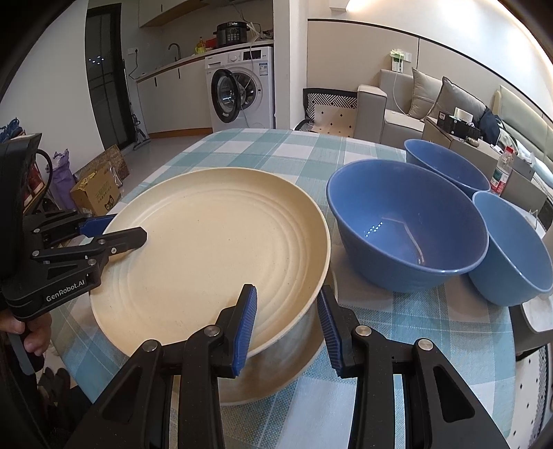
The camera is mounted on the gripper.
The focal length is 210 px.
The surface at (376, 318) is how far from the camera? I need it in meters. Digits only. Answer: 0.181
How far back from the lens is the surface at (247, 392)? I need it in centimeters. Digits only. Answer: 11.2
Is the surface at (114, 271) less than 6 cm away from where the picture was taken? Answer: No
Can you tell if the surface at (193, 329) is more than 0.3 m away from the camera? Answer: No
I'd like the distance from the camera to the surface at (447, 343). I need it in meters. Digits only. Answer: 0.150
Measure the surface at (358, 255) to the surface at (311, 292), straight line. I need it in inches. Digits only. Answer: 2.4
